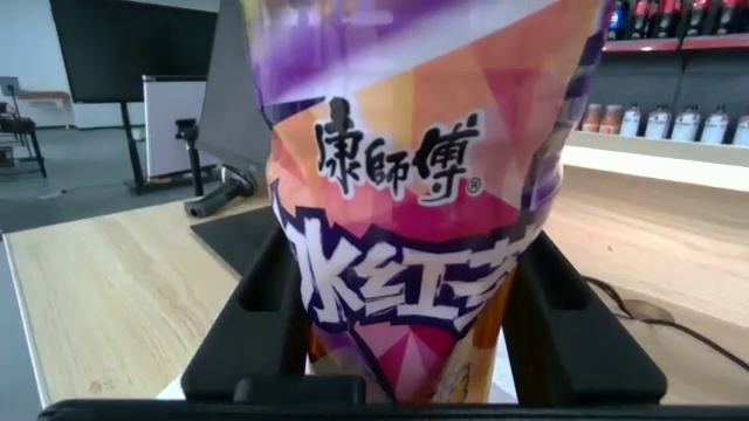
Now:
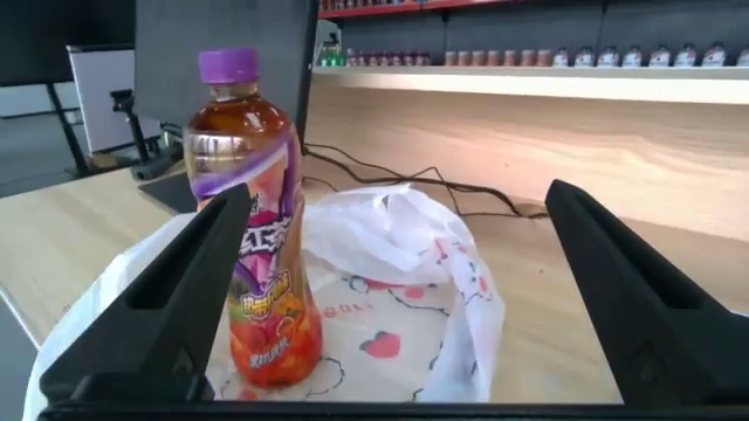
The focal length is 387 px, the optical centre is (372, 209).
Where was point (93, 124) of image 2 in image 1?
[154, 150]
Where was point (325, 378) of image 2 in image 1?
out of view
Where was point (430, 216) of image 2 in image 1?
hidden
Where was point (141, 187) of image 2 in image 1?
[193, 227]
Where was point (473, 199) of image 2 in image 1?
hidden
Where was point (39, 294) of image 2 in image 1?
[68, 357]
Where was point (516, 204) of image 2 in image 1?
[624, 299]
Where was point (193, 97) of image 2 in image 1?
[257, 137]
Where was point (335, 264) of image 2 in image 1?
hidden
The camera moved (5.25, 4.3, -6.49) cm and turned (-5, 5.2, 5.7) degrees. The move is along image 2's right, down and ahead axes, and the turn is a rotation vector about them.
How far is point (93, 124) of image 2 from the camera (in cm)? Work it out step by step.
In image 1: (154, 150)
Lens distortion: small
With the camera's turn undone = (154, 150) rotated by (5, -5.2, -5.7) degrees = (94, 136)
Parallax in y = 136 - 124 = 12 px
Pixels from centre = 136 - 209 = -73 px
Depth = (focal length · move down - pixels from centre · move ahead) / parallax = (387 · 4.3 - (-73) · (-6.49)) / 12 = (1664.1 - 473.77) / 12 = 1190.33 / 12 = 99.2 cm
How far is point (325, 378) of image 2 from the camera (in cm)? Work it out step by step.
In image 1: out of view, so can't triangulate
Depth by eye ≈ 27.2 cm
